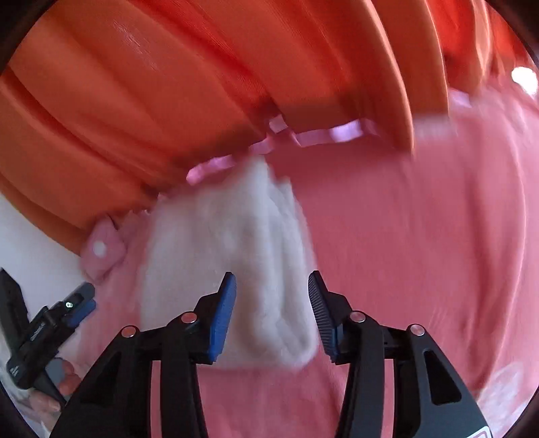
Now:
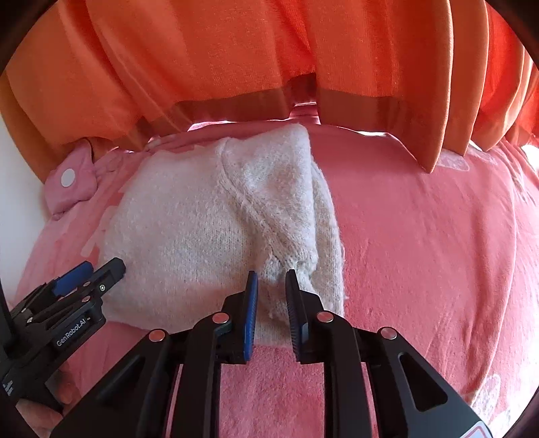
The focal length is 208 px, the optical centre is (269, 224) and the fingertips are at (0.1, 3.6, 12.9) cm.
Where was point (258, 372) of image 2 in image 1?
[265, 381]
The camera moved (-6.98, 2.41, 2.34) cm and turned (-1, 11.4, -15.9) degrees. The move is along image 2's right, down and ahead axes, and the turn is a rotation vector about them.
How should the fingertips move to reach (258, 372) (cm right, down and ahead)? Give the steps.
Match in image 1: (265, 381)
Lens distortion: too large to triangulate
Estimated depth: about 13.2 cm
Right of the camera: about -0.8 cm
Down from the camera: about 11.5 cm
Offset = (right, down, depth) - fingertips = (-0.8, 11.5, 13.2) - (0.1, 3.6, 12.9) = (-0.9, 7.9, 0.3) cm
If I closed now, would that point be between the fingertips? no
